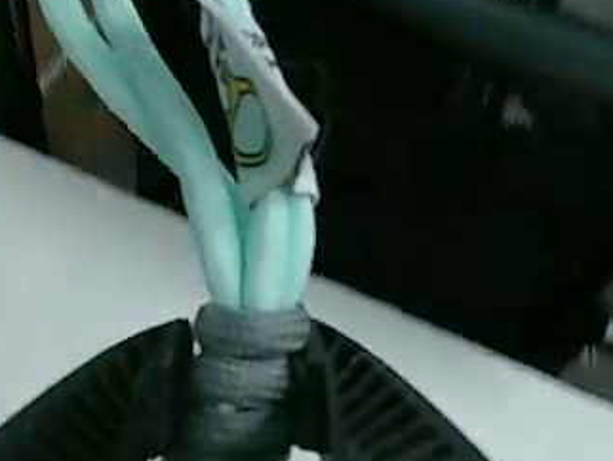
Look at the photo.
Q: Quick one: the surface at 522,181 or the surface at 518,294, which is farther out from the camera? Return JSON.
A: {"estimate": "surface at 518,294"}
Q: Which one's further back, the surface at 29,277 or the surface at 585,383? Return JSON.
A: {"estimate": "surface at 585,383"}
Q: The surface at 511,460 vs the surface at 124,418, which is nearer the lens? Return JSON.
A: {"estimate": "surface at 124,418"}
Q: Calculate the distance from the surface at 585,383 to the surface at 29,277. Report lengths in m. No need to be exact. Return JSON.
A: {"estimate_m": 1.10}
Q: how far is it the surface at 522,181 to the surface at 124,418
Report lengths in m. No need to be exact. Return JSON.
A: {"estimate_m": 0.47}
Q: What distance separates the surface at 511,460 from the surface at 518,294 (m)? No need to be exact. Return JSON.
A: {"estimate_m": 0.19}
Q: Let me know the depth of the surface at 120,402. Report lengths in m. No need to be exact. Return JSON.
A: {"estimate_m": 0.11}
